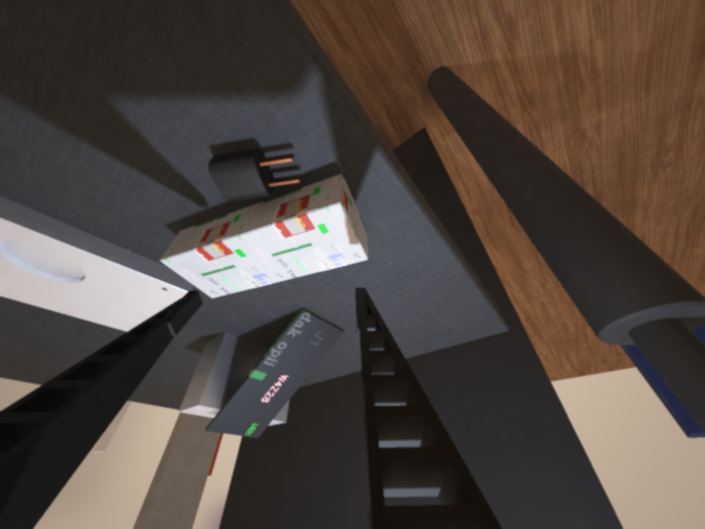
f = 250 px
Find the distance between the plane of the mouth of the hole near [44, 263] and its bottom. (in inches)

around 0.2 inches

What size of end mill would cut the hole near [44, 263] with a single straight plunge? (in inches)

around 2.0 inches

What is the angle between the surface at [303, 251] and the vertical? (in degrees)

around 90 degrees

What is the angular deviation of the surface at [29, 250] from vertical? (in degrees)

around 90 degrees

